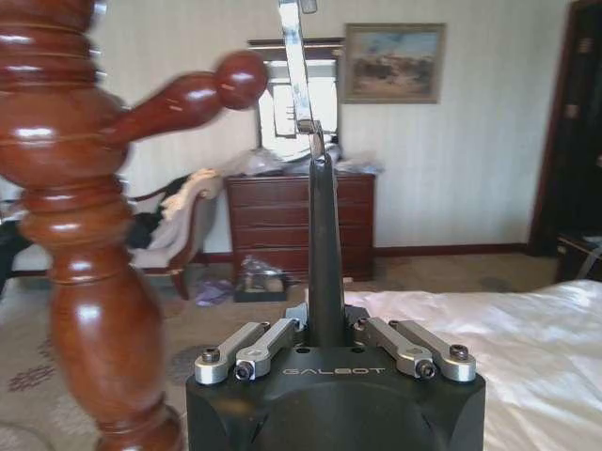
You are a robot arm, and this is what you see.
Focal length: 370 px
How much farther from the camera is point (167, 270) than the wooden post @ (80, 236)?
2.52 m

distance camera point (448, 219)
3.49 m

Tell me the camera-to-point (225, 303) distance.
2.79 m

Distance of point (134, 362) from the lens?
0.28 m

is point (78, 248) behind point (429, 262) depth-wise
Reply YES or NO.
NO

